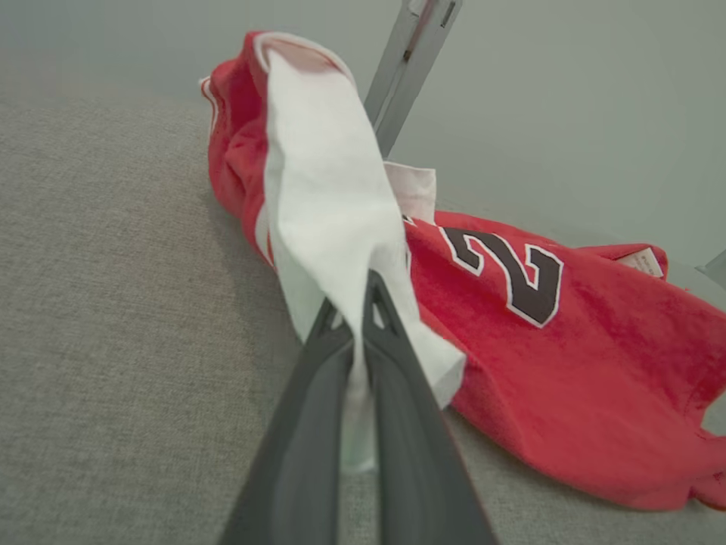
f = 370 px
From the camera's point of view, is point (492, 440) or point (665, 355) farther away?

The more distant is point (665, 355).

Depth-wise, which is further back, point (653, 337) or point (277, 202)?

Point (653, 337), it's more distant.

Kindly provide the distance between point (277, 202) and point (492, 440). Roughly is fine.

I get 16 centimeters.

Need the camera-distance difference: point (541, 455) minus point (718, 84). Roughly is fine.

-47 centimeters.

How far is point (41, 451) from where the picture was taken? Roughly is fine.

Roughly 11 centimeters.

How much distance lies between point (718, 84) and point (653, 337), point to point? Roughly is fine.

My estimate is 72 centimeters.

